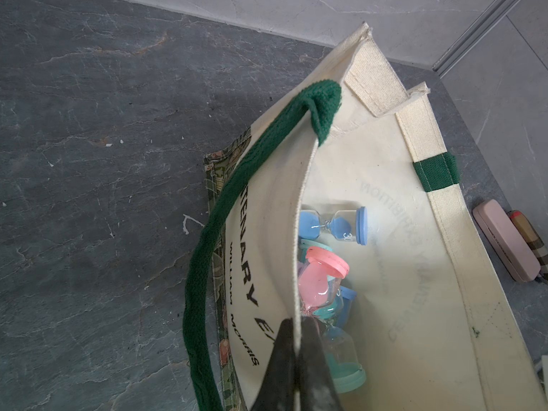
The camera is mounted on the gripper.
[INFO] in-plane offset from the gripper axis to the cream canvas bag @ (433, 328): Right 5 in, down 5 in
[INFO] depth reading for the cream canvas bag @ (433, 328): 9 in
